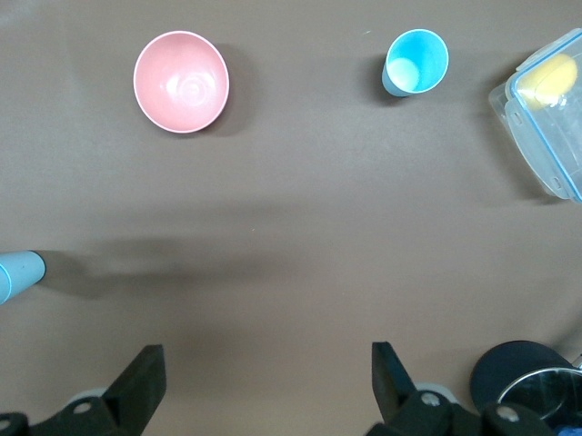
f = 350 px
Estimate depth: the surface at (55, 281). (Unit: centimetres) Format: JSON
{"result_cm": 59.4}
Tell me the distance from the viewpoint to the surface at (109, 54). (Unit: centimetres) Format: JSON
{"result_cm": 53.0}
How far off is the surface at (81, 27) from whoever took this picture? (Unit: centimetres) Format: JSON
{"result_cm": 52.6}
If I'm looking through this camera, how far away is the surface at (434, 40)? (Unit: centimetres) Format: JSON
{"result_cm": 44.3}
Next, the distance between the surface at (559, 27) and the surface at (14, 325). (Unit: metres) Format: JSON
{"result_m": 0.984}
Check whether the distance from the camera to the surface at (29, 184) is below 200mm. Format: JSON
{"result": false}
